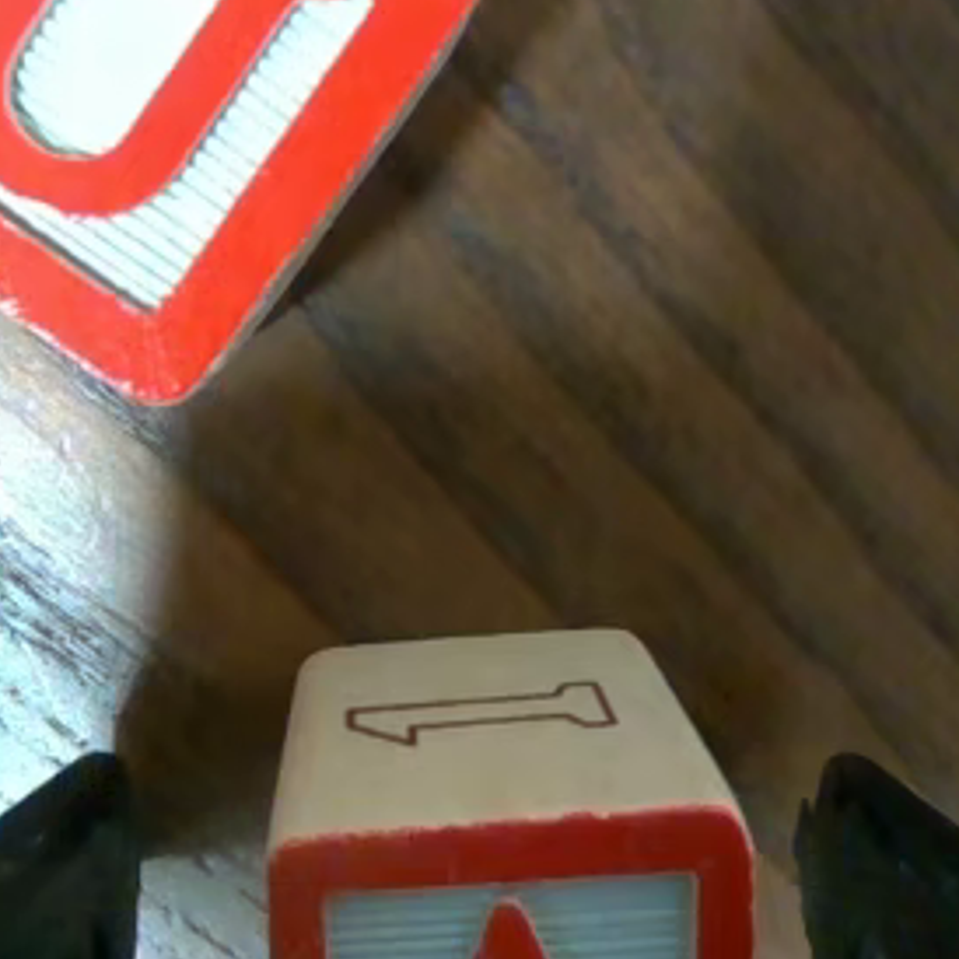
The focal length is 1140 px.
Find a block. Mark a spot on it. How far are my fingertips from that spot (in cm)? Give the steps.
Where the fingertips would meet: pixel (448, 825), depth ~ 9.5 cm
Block: pixel (509, 869), depth ~ 6.8 cm
Ahead = object depth - fingertip depth = 6.8 - 9.5 = -2.7 cm
Right of the fingertips ~ 0.4 cm
Down from the fingertips ~ -0.7 cm
Distance = sqrt(ahead**2 + right**2 + down**2) = sqrt((-2.7)**2 + 0.4**2 + (-0.7)**2) = 2.8 cm
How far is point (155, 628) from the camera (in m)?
0.095
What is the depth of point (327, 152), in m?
0.060
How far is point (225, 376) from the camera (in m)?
0.091
